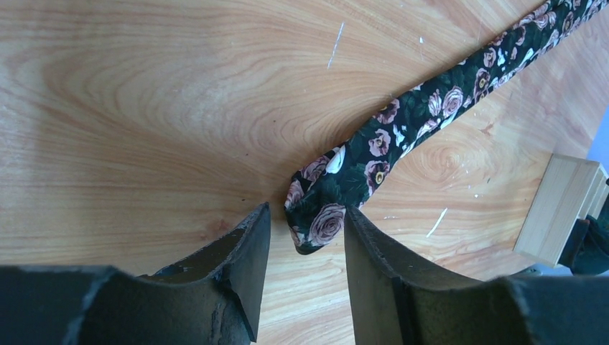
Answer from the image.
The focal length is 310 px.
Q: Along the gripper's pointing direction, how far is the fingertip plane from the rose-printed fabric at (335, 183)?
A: 1.3 centimeters.
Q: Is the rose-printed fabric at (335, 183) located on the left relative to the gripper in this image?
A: No.
